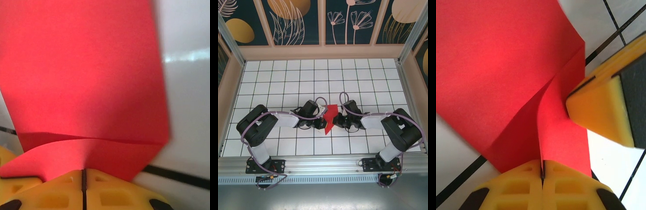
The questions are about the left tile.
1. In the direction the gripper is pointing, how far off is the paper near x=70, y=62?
12mm
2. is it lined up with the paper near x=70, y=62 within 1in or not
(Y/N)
N
